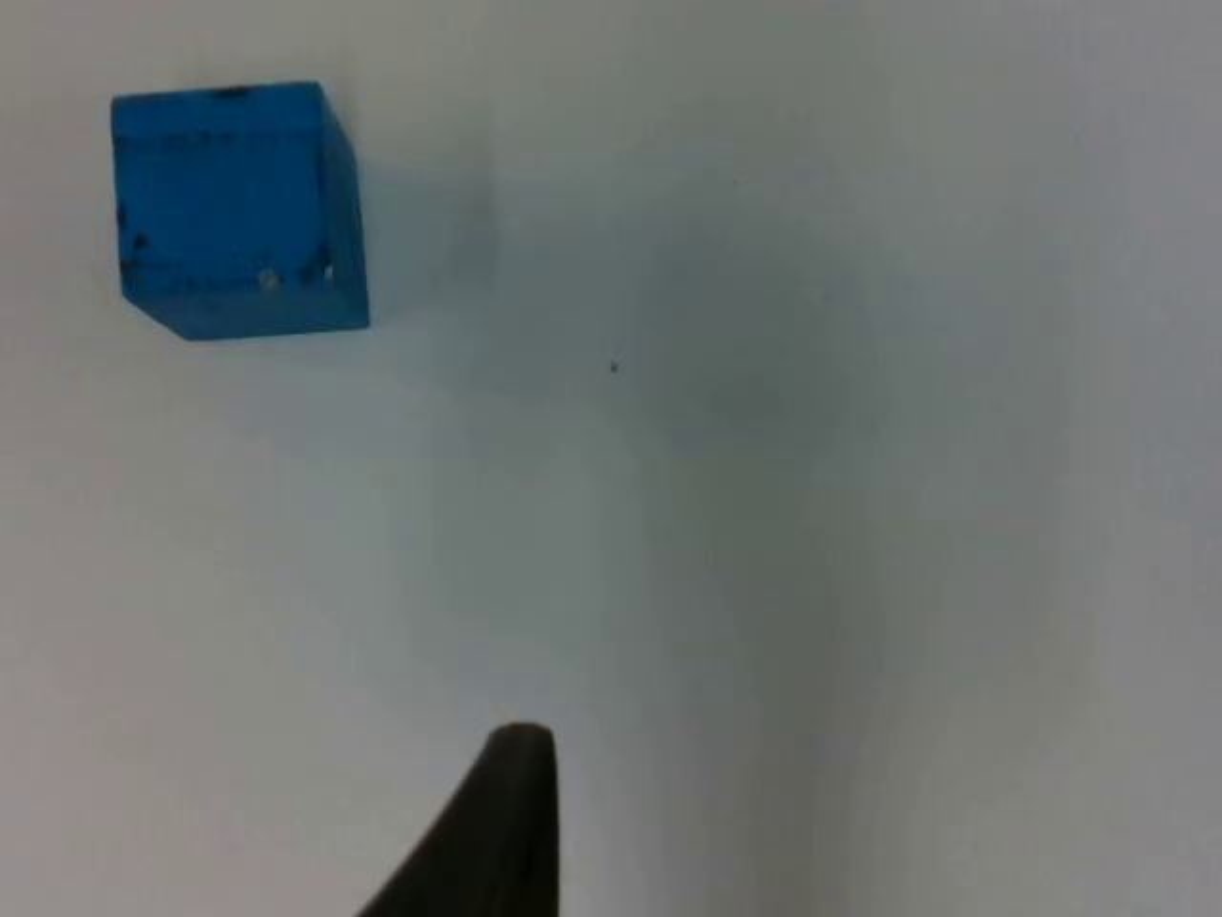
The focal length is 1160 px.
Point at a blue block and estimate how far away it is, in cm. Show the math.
Pixel: (231, 207)
Edge pixels: (229, 89), (247, 336)
Span in pixels = √((247 − 229)² + (336 − 89)²) = 248 px
Physical span ≈ 6.5 cm
Distance from the camera = focal length × physical span / span in pixels = 1160 × 6.5 / 248 = 30.4 cm
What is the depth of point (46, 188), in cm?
32.8
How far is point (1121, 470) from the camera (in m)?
0.33
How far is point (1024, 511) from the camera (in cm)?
32.8
